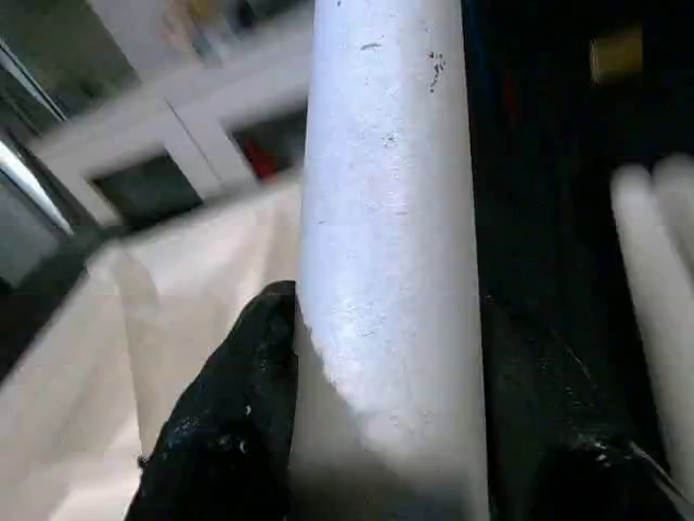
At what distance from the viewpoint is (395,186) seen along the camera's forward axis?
3.38 inches

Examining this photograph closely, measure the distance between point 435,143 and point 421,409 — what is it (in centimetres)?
5.3

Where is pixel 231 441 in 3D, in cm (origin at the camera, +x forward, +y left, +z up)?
(6.5, 1.7, -2.7)

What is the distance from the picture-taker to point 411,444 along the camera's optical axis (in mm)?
73

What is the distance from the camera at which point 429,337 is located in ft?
0.260

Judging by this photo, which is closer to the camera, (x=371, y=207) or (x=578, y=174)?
(x=371, y=207)

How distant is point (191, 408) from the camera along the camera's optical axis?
0.224 feet

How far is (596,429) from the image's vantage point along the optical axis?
0.206 feet

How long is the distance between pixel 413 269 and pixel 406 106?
3.6 cm

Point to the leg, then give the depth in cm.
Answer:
(390, 217), 8.4 cm

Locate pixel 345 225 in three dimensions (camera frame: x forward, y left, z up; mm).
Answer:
(87, 0, 7)

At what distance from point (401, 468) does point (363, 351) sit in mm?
21

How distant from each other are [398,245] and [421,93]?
3.5 centimetres

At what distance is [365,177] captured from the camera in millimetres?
88

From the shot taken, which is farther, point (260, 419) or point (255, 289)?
point (255, 289)

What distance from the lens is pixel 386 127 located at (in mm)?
90

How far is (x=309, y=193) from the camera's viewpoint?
0.096 metres
